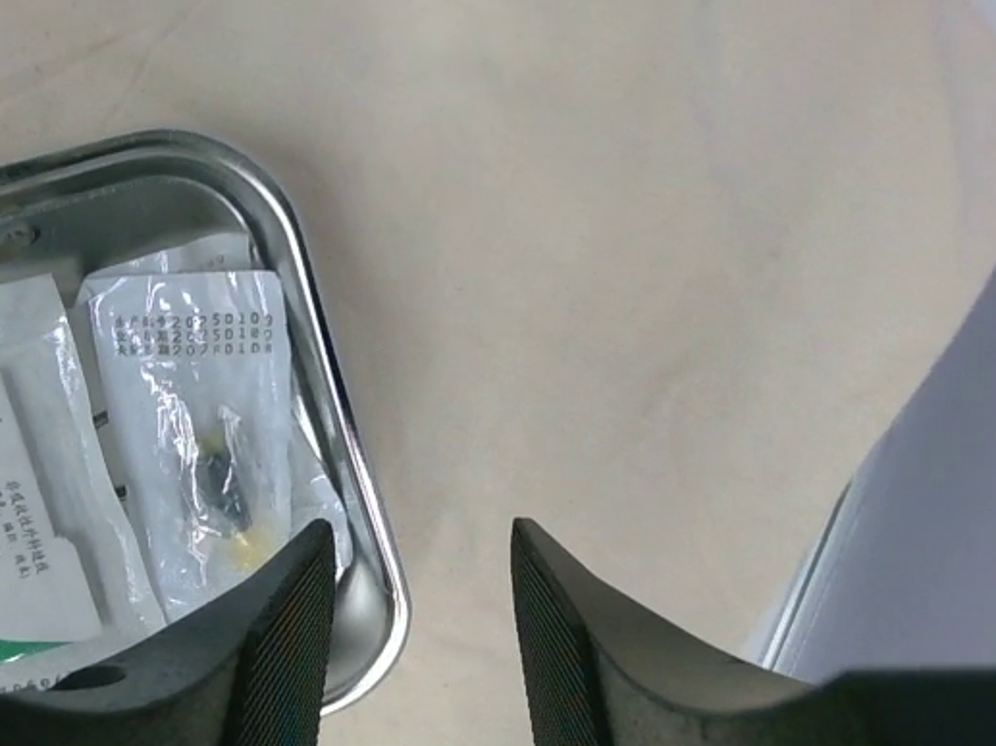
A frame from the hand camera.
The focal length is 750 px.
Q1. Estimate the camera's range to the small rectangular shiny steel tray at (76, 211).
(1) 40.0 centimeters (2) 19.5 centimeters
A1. 2

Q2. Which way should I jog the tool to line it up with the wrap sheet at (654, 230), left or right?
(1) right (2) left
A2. 1

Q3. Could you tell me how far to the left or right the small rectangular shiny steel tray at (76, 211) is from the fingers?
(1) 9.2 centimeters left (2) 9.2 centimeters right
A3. 1

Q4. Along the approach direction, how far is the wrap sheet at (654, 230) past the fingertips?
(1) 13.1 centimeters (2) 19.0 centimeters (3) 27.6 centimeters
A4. 1

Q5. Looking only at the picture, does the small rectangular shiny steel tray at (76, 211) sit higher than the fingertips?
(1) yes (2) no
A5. 1

